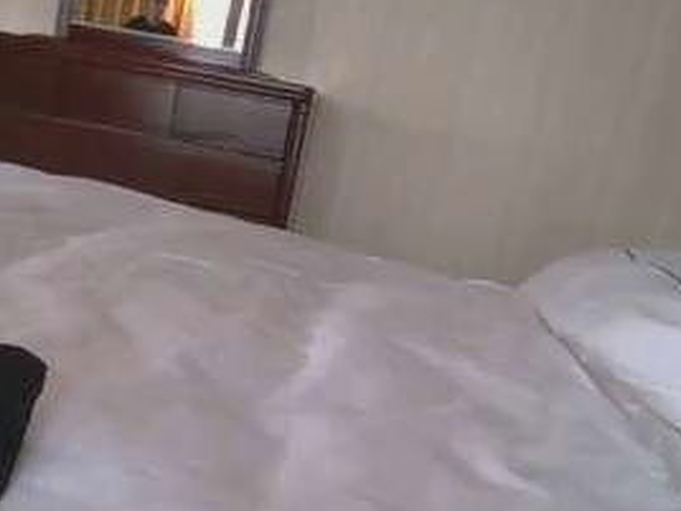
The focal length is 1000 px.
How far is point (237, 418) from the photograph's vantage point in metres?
0.568

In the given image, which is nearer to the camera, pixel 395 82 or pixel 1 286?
pixel 1 286

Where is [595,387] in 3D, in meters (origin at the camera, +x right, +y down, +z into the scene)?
(0.204, 0.109, 0.833)

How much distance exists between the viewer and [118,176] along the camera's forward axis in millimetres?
3058

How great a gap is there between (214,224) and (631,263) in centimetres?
52.2

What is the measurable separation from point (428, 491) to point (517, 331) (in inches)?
18.44

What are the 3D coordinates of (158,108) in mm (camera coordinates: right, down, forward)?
(-552, -441, 3033)

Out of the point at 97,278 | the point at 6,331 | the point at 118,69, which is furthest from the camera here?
the point at 118,69

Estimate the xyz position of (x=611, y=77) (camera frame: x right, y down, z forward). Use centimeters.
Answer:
(85.4, -55.8, 345.8)

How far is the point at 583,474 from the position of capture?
1.898ft

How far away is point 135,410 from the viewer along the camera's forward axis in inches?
21.38

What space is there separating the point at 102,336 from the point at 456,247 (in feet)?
9.581

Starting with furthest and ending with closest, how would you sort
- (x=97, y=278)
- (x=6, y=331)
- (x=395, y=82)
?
(x=395, y=82) → (x=97, y=278) → (x=6, y=331)

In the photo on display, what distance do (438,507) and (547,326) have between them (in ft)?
2.391

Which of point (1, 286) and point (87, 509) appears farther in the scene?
point (1, 286)

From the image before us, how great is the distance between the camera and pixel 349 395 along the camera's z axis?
0.640 metres

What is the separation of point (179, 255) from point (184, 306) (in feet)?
0.738

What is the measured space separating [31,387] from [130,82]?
2684 mm

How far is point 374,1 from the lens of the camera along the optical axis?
344.9cm

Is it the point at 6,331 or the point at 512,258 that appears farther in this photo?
the point at 512,258

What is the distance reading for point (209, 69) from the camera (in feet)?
9.940

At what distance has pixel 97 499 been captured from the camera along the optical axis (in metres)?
0.434

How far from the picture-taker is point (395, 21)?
3.455 m
